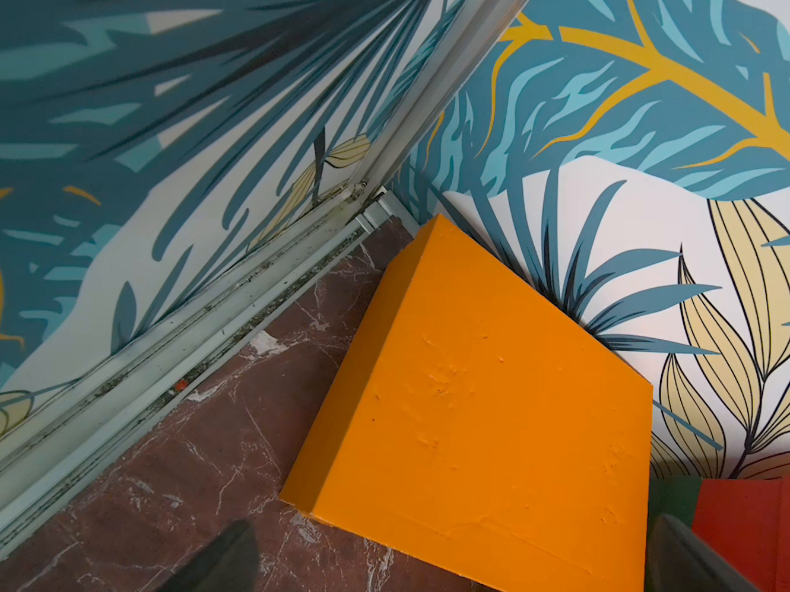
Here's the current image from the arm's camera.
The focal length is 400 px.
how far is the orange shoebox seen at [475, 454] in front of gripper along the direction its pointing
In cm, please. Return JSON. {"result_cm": 17.7}
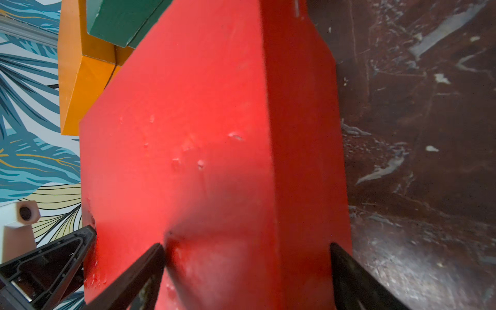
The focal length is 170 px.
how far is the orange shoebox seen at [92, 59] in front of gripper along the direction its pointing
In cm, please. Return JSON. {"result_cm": 21.9}
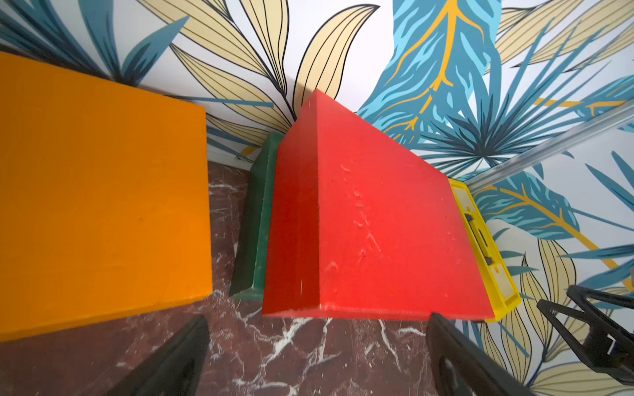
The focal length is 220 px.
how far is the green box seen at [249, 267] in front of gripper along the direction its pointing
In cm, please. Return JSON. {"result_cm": 16.6}
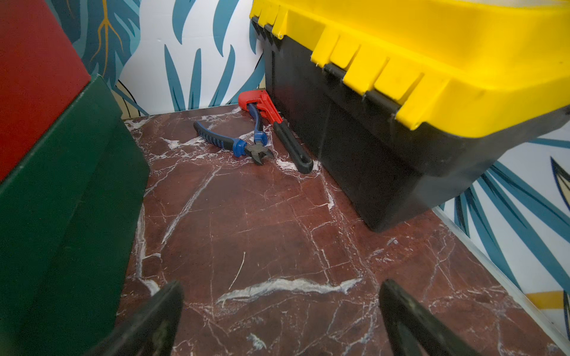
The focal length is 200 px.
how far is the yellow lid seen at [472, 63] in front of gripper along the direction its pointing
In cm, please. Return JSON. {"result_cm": 5.3}
